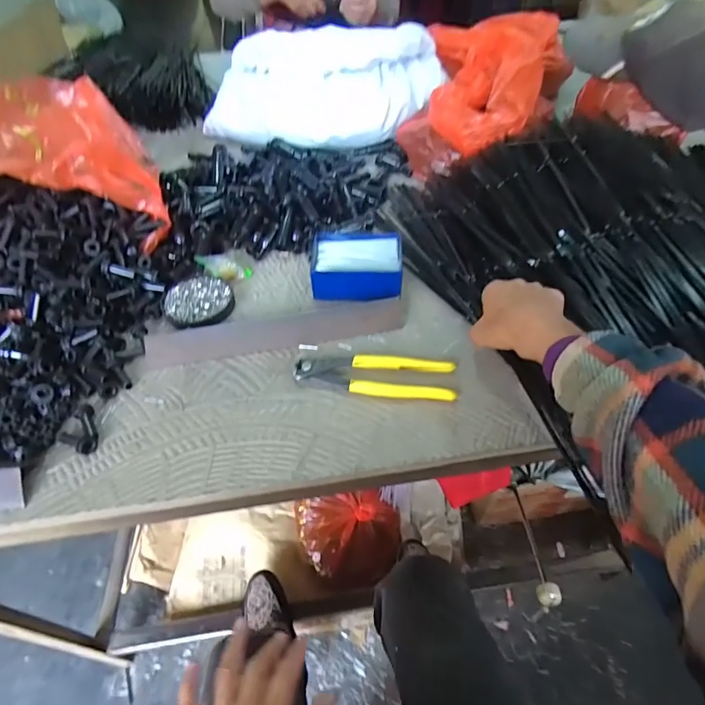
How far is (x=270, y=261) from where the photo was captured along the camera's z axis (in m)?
0.618

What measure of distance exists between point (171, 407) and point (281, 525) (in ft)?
2.235

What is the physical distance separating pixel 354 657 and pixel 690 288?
96.2 centimetres

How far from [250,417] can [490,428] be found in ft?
0.758

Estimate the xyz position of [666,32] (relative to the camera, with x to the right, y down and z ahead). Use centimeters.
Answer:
(45.7, -46.6, 65.6)

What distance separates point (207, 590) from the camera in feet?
3.213

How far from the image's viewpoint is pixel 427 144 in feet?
2.328

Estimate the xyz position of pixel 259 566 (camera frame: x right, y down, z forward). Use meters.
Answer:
(-0.205, 0.473, 0.997)

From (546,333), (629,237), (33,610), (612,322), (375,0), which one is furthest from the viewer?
(375,0)

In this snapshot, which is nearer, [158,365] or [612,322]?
[612,322]

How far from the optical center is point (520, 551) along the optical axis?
107.5cm

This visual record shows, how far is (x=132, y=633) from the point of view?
0.932 m

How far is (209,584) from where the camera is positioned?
3.236 ft

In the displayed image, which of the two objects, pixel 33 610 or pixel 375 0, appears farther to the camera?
pixel 375 0

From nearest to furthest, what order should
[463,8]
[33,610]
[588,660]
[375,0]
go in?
[588,660]
[33,610]
[375,0]
[463,8]

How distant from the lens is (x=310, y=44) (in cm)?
72.1

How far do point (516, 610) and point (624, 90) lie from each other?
1043 millimetres

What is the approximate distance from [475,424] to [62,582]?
1.220 m

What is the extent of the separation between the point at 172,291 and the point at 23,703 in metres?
1.040

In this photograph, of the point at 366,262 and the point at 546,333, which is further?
the point at 366,262

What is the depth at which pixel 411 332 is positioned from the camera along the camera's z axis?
518mm

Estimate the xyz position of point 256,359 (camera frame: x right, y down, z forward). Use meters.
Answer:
(-0.106, 0.007, 0.498)

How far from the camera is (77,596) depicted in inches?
43.72
